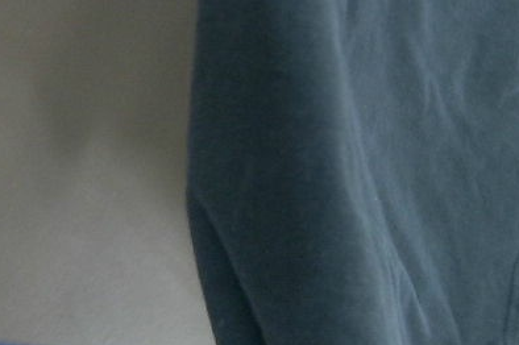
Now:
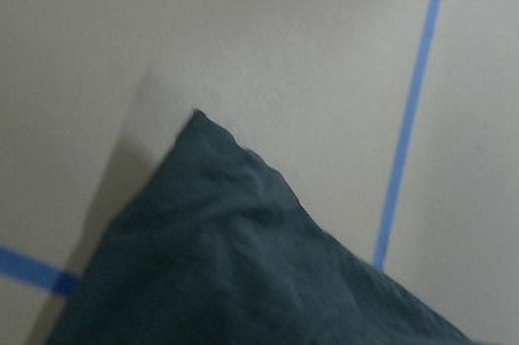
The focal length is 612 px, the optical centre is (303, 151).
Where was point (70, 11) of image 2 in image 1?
out of view
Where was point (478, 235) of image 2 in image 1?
out of view
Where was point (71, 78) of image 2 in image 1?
out of view
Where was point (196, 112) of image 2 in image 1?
out of view
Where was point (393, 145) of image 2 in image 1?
out of view
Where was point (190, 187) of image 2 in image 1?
out of view
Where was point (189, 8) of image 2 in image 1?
out of view
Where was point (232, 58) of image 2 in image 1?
out of view
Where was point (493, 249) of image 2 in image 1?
out of view
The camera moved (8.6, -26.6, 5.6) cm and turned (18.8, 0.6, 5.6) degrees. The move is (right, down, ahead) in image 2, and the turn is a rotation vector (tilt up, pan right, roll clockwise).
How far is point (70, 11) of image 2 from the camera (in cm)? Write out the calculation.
Match in image 1: out of view, so can't triangulate
Depth: about 27.2 cm
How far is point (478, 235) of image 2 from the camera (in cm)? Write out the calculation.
Match in image 1: out of view, so can't triangulate
Depth: about 42.7 cm
